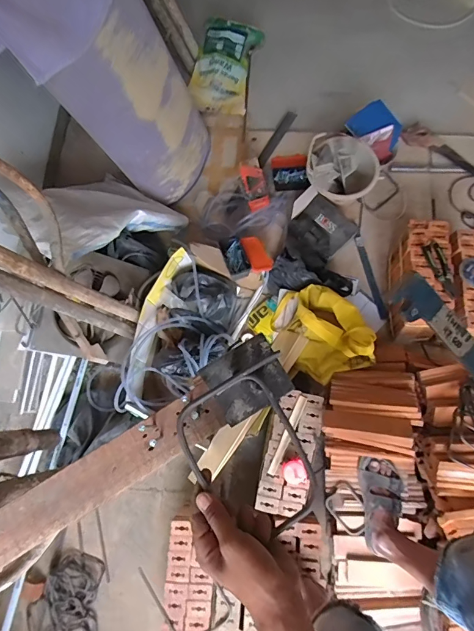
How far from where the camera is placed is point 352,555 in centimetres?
108.5

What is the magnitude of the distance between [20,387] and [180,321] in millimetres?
571

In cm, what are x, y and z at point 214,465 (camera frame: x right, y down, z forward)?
(-7.8, 50.5, 132.5)

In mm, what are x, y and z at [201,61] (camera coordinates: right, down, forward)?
(-146, -1047, 1612)

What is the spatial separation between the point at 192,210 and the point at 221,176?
0.217 metres

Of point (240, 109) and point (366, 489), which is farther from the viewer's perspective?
point (240, 109)

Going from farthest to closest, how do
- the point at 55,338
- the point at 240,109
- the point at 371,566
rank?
the point at 240,109
the point at 55,338
the point at 371,566

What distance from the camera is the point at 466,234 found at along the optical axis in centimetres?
126.1

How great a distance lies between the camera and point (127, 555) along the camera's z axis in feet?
4.201

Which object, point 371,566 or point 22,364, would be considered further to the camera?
point 22,364

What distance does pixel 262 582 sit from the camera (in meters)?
0.345

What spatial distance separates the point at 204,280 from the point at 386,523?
2.892ft

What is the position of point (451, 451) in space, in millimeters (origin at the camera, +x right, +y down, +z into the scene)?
(554, 352, 1022)

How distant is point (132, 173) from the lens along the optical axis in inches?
54.08

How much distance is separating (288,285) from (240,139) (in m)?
0.644

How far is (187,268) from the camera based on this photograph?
1.323 m

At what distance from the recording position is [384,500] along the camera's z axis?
3.467ft

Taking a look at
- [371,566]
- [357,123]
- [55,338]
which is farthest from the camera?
[357,123]

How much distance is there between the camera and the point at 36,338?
1203 millimetres

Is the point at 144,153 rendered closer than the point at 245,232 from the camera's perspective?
Yes

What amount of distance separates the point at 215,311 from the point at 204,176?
65.0cm

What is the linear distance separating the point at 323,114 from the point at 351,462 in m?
1.445

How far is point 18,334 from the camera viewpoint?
130.7cm
